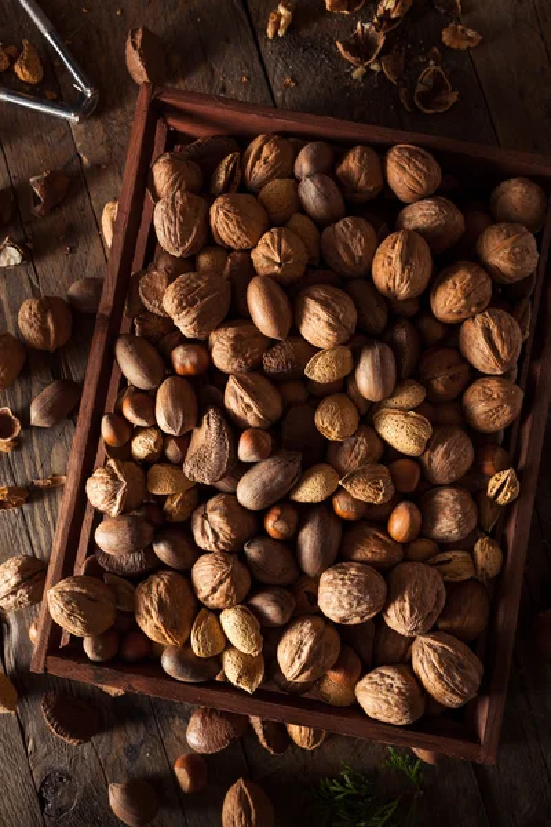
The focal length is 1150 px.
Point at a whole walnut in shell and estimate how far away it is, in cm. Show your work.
Location: (165, 608)
Opposite edges: (160, 572), (170, 645)
Span in pixels = sqrt((170 - 160)^2 + (645 - 572)^2) = 74 px
Actual span: about 4.0 cm
Depth = focal length * actual span / span in pixels = 1150 * 4.0 / 74 = 62.2 cm
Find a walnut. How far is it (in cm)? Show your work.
Location: (413, 598)
Opposite edges: (407, 636), (419, 563)
Span in pixels = sqrt((419 - 407)^2 + (636 - 563)^2) = 74 px
Actual span: about 4.0 cm
Depth = focal length * actual span / span in pixels = 1150 * 4.0 / 74 = 62.2 cm
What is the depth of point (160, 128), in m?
0.67
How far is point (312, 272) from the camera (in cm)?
63.6
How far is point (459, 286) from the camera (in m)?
0.62
